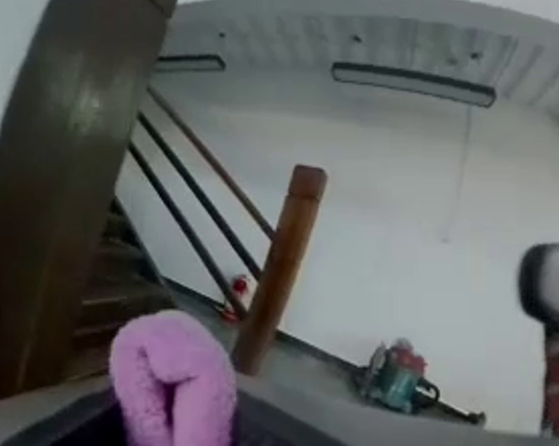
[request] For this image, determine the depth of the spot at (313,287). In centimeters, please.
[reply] About 265.2 centimeters.
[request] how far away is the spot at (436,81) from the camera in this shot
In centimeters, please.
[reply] About 202.6 centimeters.
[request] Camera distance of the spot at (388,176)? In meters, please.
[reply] About 2.606 meters.
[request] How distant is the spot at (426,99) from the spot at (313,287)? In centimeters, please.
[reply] About 184.2 centimeters.
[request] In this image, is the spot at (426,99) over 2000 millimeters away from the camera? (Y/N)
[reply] Y.
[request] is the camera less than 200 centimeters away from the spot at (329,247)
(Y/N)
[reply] N.
